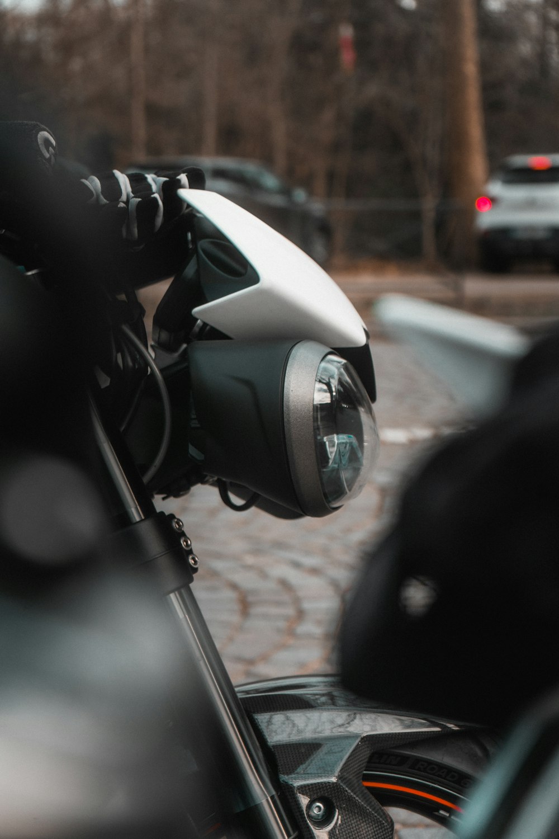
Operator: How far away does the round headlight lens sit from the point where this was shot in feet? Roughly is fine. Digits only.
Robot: 6
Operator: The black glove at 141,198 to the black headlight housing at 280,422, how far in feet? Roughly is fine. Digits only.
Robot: 1
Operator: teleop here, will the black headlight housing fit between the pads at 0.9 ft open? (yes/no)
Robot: Yes
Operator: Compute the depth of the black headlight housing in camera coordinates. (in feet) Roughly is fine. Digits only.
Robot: 6
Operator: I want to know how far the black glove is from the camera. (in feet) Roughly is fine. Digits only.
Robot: 6
